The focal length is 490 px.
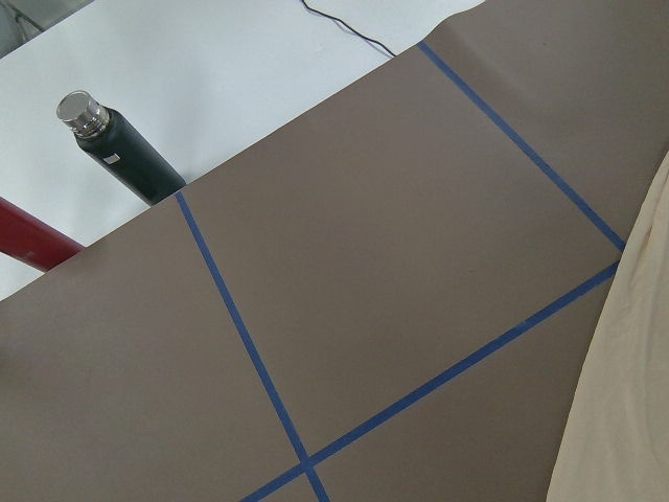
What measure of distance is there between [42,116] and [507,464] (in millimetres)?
1009

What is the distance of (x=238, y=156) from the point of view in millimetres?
676

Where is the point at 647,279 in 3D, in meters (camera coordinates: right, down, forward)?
(0.318, 0.026, 0.493)

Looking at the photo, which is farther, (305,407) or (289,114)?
(289,114)

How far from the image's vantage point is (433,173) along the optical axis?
0.599 metres

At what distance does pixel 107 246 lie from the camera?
2.182ft

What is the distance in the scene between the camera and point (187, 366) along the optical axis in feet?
1.873

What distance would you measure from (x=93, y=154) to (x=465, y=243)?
47.9 cm

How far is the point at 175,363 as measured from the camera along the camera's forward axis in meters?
0.576

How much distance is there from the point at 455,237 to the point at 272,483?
1.086 feet

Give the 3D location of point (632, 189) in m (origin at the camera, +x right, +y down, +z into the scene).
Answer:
(0.329, -0.071, 0.535)

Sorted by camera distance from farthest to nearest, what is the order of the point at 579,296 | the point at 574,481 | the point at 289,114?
1. the point at 289,114
2. the point at 579,296
3. the point at 574,481

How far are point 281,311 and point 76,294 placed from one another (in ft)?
0.953

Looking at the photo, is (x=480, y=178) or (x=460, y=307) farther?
(x=480, y=178)

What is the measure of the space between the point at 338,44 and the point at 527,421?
2.238ft

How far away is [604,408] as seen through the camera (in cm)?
45.8

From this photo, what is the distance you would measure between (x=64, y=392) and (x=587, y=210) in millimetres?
651

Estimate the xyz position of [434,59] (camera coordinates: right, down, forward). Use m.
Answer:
(0.136, -0.267, 0.666)

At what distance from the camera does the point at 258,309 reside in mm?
580

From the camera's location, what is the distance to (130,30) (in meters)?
1.000

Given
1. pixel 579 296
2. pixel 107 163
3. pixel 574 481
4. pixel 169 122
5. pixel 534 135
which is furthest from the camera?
pixel 169 122

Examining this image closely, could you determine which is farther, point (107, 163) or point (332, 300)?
point (107, 163)

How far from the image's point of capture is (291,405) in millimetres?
527
